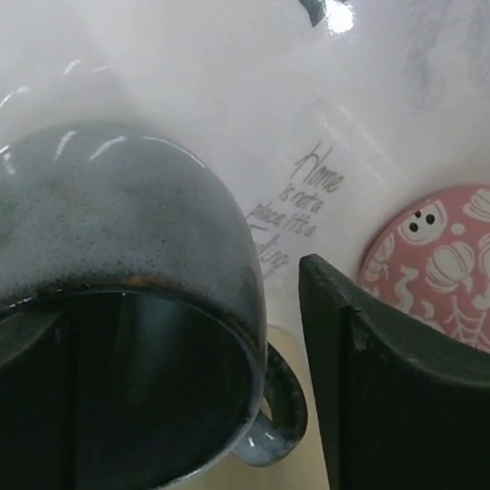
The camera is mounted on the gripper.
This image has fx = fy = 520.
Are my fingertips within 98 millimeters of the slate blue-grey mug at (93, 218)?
yes

